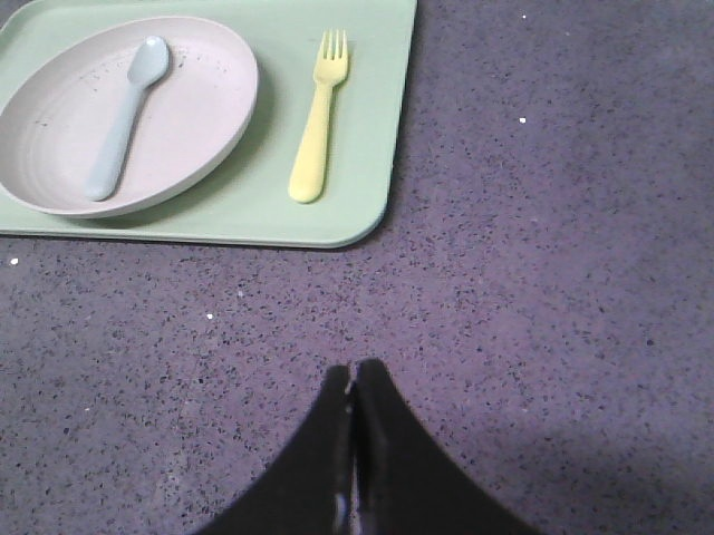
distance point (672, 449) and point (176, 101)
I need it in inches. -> The distance is about 15.2 inches.
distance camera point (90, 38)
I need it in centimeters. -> Somewhere near 44.6 centimeters.
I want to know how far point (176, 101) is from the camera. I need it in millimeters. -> Roughly 422 millimeters from the viewpoint.
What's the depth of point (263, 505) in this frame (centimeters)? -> Roughly 6.7 centimeters from the viewpoint.
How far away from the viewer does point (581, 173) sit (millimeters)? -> Somewhere near 336 millimeters.
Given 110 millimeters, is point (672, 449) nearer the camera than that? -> no
